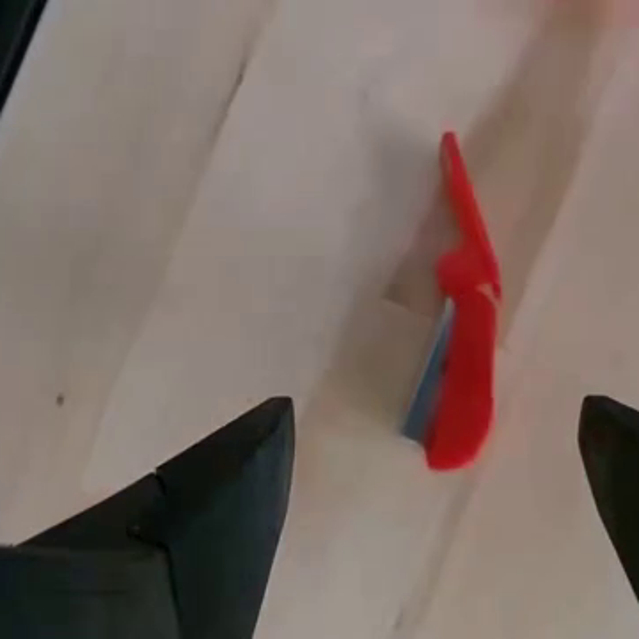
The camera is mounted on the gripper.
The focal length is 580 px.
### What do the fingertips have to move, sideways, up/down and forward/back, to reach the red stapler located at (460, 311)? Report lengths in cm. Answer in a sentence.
Travel 0.4cm to the right, 1.3cm up and 2.3cm forward.

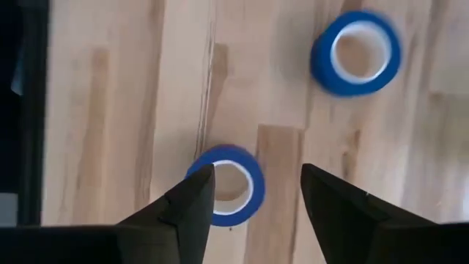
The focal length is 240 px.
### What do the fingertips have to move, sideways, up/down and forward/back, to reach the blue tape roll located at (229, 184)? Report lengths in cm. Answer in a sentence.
Travel 2.0cm to the left, 6.2cm down and 8.5cm forward.

